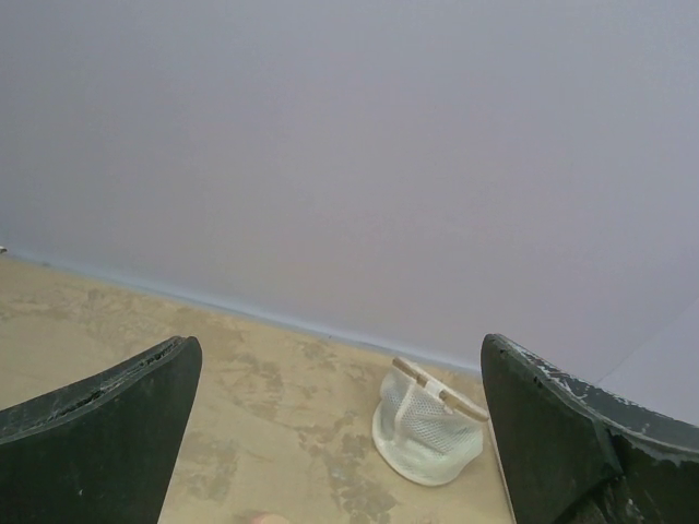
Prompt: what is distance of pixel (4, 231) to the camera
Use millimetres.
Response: around 686 millimetres

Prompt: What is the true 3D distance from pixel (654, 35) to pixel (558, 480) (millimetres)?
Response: around 657 millimetres

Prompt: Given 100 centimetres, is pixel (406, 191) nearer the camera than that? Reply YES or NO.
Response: YES

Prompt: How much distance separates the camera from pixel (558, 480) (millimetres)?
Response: around 90 millimetres

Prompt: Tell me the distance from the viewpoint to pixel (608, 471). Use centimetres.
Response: around 7.1 centimetres

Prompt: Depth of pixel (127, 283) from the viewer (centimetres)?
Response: around 73.6 centimetres

